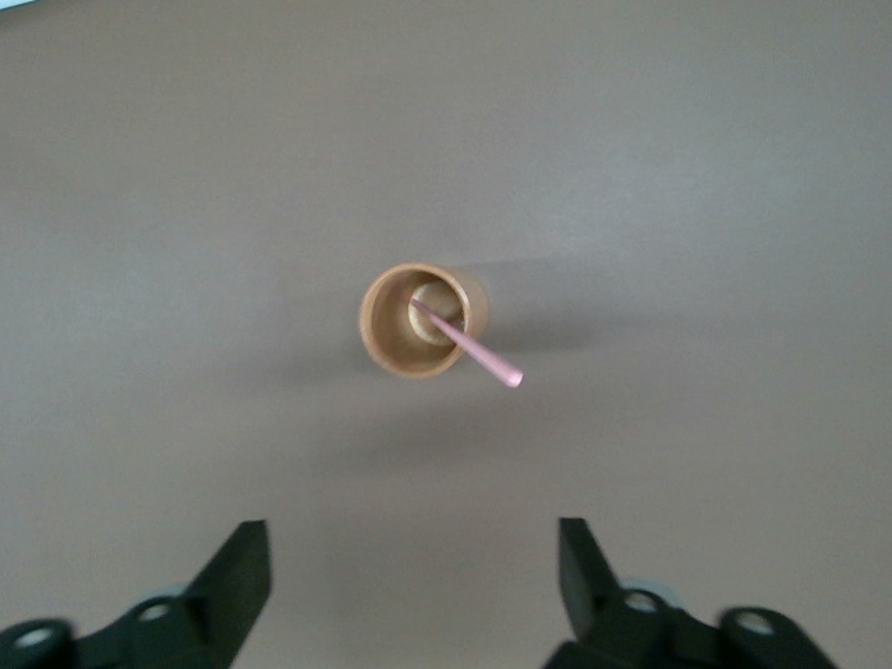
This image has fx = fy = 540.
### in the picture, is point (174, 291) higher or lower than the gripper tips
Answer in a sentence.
In the picture, point (174, 291) appears higher than the gripper tips.

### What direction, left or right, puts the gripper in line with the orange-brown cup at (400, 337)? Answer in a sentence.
To line up with the orange-brown cup at (400, 337), the gripper must shift left.

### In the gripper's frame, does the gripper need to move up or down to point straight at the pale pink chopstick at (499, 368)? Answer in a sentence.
For pointing at the pale pink chopstick at (499, 368), the required vertical shift in the gripper frame is up.

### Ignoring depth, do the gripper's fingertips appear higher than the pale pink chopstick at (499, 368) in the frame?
No.

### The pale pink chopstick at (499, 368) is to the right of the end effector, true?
Yes.

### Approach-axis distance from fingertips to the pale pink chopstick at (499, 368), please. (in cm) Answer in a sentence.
The forward offset of the pale pink chopstick at (499, 368) from the gripper's fingertips along the approach axis is 16.0 cm.

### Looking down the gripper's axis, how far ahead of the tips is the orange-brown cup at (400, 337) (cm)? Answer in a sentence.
Along the gripper's pointing direction, the orange-brown cup at (400, 337) lies ahead of the fingertips by 31.8 cm.

